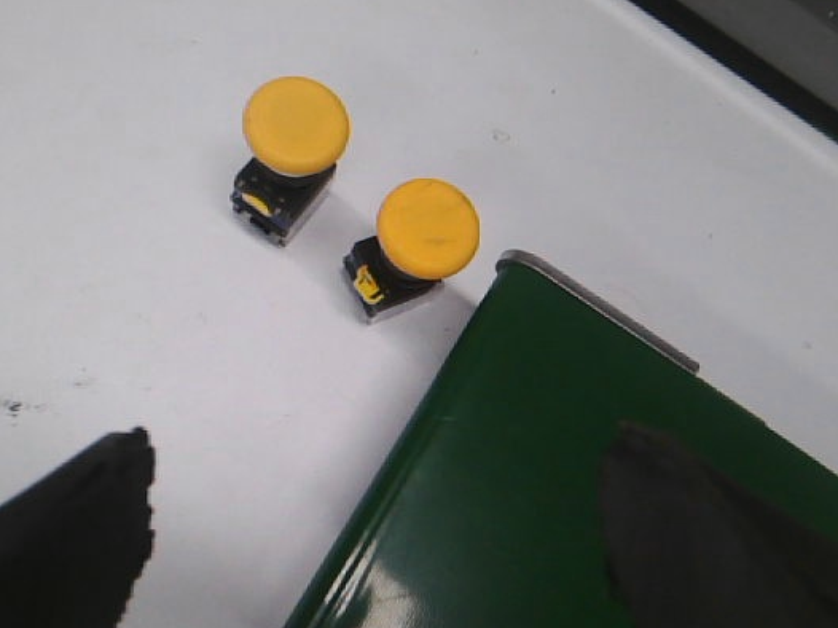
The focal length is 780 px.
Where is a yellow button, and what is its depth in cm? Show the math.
Pixel: (293, 115)
Edge pixels: (244, 125), (349, 125)
Size in pixels = 349 - 244 = 105 px
Actual size ≈ 3.7 cm
Distance from the camera = focal length · actual size / size in pixels = 780 · 3.7 / 105 = 27.5 cm
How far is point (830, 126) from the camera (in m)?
0.422
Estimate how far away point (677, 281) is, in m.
0.377
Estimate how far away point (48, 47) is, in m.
0.348
